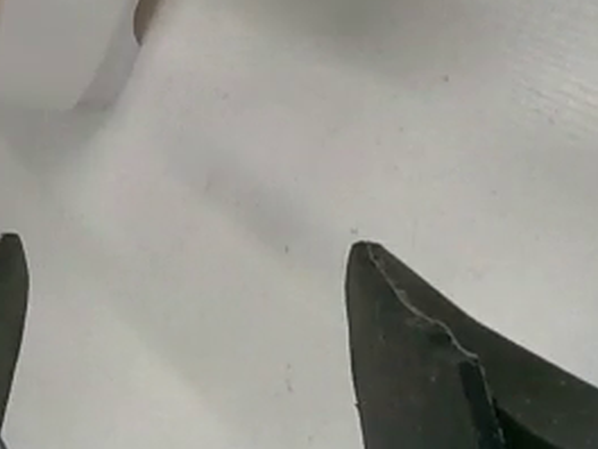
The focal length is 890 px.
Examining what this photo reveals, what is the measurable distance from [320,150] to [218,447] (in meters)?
0.14

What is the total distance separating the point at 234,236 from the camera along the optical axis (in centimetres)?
40.9

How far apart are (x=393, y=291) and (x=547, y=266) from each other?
19.0 cm

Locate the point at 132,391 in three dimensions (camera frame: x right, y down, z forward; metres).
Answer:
(-0.083, 0.082, 0.441)

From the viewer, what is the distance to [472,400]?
8.3 cm

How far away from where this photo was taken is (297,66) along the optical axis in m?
0.40

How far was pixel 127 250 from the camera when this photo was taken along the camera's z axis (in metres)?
0.47

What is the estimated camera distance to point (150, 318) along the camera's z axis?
0.44 m

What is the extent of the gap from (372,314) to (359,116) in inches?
9.75

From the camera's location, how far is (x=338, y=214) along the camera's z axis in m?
0.36

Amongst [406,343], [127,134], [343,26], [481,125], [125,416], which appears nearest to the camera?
[406,343]

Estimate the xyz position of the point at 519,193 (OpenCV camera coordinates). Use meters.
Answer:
(0.074, -0.011, 0.306)

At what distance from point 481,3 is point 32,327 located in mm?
331

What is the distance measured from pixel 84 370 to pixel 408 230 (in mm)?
222

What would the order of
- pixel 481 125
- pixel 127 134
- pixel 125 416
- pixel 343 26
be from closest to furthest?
pixel 481 125
pixel 343 26
pixel 125 416
pixel 127 134

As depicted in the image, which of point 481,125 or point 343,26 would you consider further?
point 343,26

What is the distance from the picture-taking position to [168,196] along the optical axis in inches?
17.79

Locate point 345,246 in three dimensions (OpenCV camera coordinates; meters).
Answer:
(0.018, 0.008, 0.359)

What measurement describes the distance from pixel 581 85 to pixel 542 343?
85mm

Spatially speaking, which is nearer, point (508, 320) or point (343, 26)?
point (508, 320)

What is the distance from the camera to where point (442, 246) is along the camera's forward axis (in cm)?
32.4

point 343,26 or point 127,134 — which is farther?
point 127,134

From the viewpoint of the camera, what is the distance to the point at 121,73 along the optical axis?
50.0 cm
